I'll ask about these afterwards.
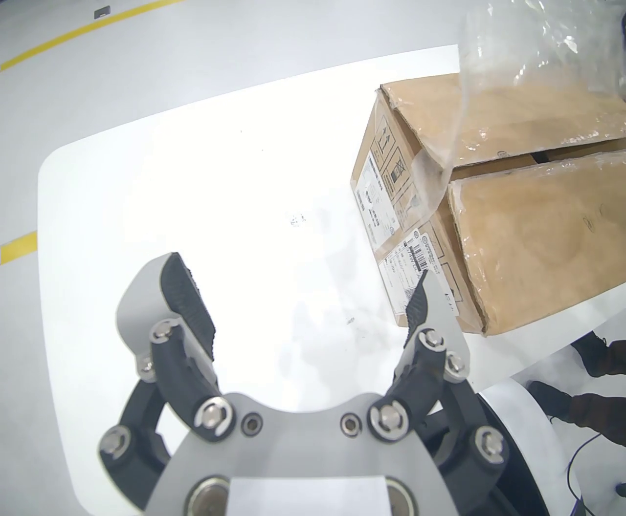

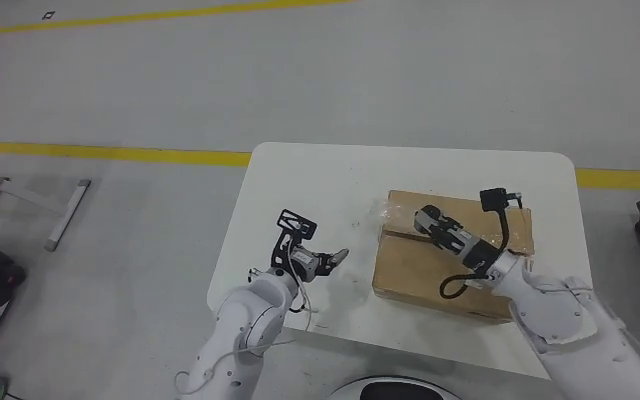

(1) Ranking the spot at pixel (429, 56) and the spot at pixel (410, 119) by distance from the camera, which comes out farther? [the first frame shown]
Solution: spot at pixel (429, 56)
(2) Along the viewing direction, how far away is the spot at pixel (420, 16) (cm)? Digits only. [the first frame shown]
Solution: 136.4
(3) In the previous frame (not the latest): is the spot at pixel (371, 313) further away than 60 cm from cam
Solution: No.
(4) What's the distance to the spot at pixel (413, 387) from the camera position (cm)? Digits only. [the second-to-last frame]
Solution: 6.9
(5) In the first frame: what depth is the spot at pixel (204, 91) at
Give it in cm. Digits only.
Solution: 117.6
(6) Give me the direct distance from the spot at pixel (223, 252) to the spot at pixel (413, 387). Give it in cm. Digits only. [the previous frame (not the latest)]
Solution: 32.3
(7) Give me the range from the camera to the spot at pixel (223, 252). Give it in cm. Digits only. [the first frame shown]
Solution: 34.9
